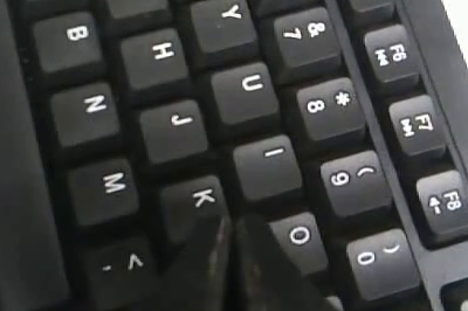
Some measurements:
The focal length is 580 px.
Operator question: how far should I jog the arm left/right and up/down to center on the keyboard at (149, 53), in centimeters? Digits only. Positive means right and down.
[-2.0, -4.1]
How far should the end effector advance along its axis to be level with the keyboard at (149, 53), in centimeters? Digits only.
3.7
